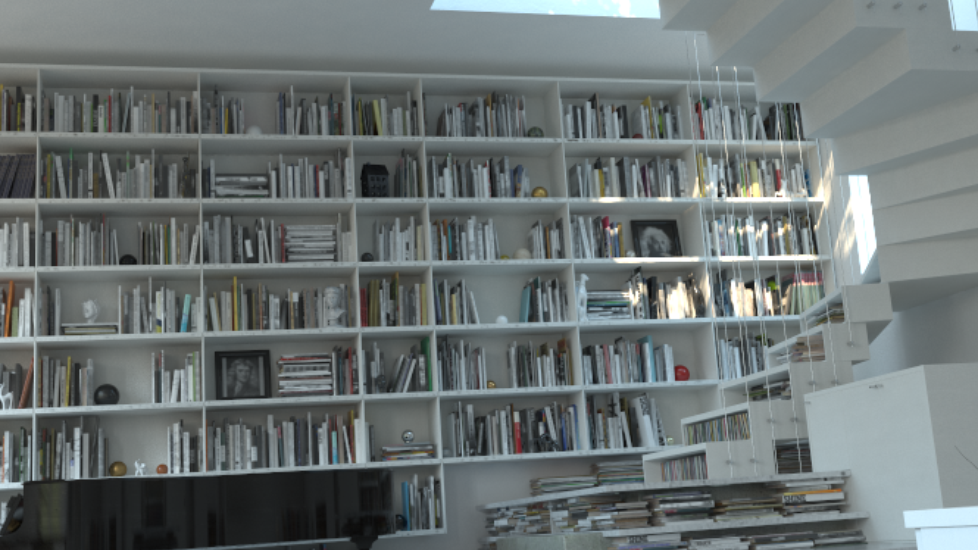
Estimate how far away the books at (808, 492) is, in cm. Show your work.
Edges: (777, 490), (843, 492)
Real span ≈ 28.5 cm
Span in the image = √((843 - 777)² + (492 - 490)²) = 66 px
Focal length ≈ 1300 px
Distance from the camera = focal length × real span / span in the image = 1300 × 28.5 / 66 = 561.4 cm
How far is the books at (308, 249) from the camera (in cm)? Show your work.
Edges: (286, 249), (335, 248)
Real span ≈ 27.5 cm
Span in the image = √((335 - 286)² + (249 - 248)²) = 49 px
Distance from the camera = focal length × real span / span in the image = 1300 × 27.5 / 49 = 729.6 cm
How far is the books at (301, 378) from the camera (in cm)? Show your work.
Edges: (277, 377), (331, 379)
Real span ≈ 29.8 cm
Span in the image = √((331 - 277)² + (379 - 377)²) = 54 px
Distance from the camera = focal length × real span / span in the image = 1300 × 29.8 / 54 = 717.4 cm
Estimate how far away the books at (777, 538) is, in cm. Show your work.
Edges: (749, 539), (814, 537)
Real span ≈ 27.0 cm
Span in the image = √((814 - 749)² + (539 - 537)²) = 65 px
Distance from the camera = focal length × real span / span in the image = 1300 × 27.0 / 65 = 540.0 cm
